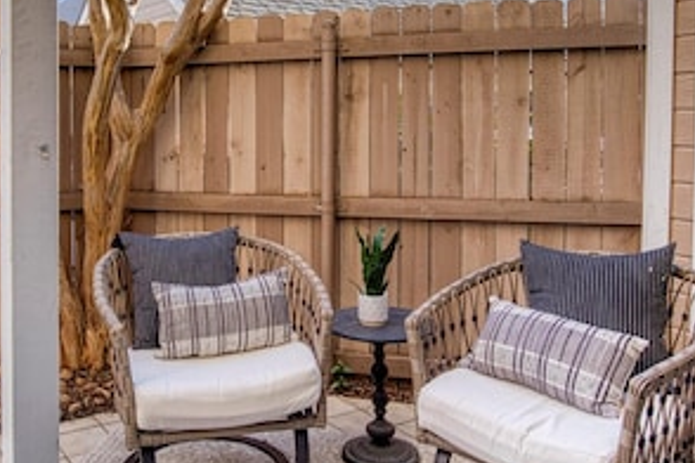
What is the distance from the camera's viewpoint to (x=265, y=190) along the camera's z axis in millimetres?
3796

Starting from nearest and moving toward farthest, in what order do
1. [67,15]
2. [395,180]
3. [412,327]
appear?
[412,327] < [395,180] < [67,15]

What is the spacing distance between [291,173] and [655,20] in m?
1.75

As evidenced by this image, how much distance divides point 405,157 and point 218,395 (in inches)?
65.5

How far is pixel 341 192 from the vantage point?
3.71 metres

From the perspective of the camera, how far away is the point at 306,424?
2.57 meters

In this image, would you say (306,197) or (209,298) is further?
(306,197)

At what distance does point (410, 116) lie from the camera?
3.62m

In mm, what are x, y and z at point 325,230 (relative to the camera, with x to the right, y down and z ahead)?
(-125, -17, 3697)

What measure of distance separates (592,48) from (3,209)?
2752 millimetres

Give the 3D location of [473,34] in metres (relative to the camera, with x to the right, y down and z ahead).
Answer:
(0.57, -0.92, 3.44)

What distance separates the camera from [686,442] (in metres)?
2.36

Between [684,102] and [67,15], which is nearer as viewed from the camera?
[684,102]

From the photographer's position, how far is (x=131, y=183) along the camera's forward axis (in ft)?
12.4

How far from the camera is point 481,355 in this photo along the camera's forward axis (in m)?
2.65

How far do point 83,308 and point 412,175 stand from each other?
5.91 feet

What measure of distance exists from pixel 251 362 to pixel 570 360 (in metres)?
1.02

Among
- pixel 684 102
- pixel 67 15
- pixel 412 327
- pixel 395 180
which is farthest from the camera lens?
pixel 67 15

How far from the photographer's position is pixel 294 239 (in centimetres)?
381

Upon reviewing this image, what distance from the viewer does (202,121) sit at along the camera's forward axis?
3817 millimetres

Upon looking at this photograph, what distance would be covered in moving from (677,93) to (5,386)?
2761mm

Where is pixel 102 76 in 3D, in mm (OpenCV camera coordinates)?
(-1203, -757, 3451)

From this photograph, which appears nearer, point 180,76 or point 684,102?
point 684,102
